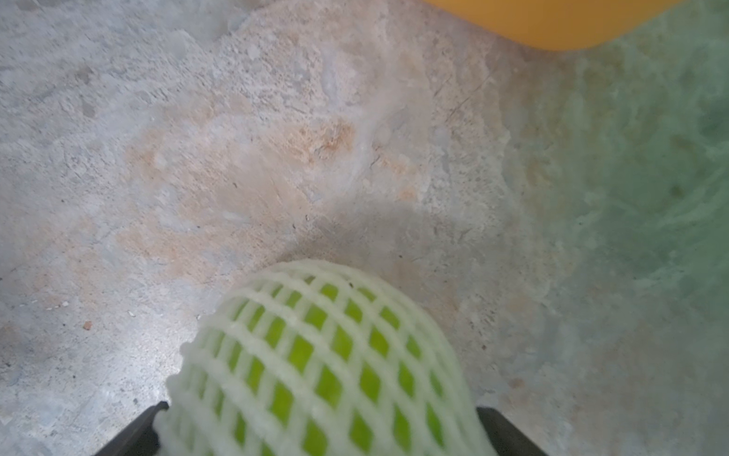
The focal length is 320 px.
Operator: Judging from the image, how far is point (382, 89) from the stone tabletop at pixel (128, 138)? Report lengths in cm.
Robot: 10.5 centimeters
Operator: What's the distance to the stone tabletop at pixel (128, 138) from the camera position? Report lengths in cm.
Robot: 11.7 centimeters
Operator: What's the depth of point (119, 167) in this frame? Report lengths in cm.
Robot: 11.6 centimeters
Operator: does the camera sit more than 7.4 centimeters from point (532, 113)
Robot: yes
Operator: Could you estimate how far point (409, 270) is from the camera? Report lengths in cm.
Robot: 13.3 centimeters
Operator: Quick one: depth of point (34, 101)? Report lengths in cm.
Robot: 11.2 centimeters
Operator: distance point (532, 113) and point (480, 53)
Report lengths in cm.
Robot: 3.1 centimeters
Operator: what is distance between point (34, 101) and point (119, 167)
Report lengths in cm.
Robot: 4.3 centimeters
